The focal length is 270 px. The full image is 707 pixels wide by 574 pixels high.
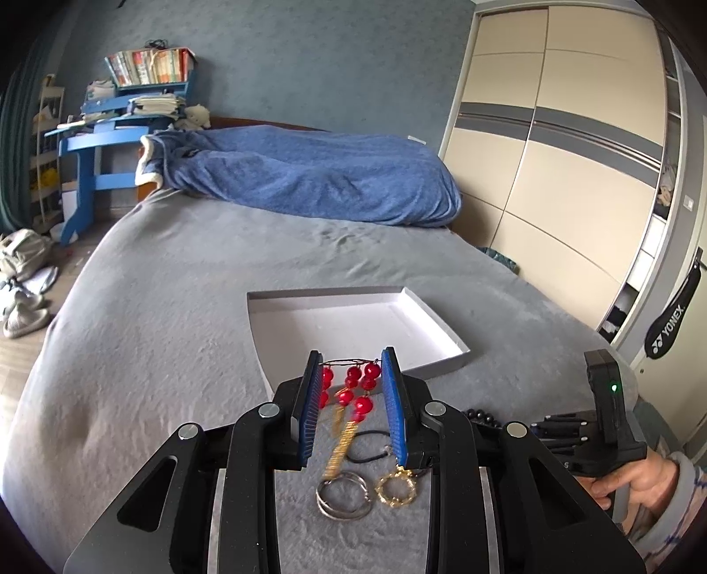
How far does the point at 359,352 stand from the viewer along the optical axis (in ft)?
1.234

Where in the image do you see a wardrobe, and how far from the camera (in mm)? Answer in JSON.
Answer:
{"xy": [553, 155], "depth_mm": 1094}

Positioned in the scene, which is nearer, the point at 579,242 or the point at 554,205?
the point at 579,242

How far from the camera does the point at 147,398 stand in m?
0.214

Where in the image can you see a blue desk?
(111,133)

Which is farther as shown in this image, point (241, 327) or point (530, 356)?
point (530, 356)

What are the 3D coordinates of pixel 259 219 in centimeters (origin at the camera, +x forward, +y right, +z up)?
(79.6, -29.4, 22.5)

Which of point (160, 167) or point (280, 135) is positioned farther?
point (280, 135)

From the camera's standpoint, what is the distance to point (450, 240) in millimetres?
1080

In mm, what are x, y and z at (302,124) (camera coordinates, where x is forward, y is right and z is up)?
(1519, -332, 1091)

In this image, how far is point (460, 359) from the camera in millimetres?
369

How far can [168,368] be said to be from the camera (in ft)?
0.850

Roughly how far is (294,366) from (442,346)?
241 mm

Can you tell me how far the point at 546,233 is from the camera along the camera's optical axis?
121.1 centimetres

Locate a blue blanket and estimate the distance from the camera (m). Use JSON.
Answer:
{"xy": [309, 177], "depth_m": 0.977}

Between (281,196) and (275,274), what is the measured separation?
21.51 inches

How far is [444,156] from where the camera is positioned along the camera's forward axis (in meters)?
1.967

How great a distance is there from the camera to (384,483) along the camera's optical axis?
0.212 m

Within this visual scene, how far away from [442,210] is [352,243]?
1.839 feet

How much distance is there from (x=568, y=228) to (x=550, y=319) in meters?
0.838
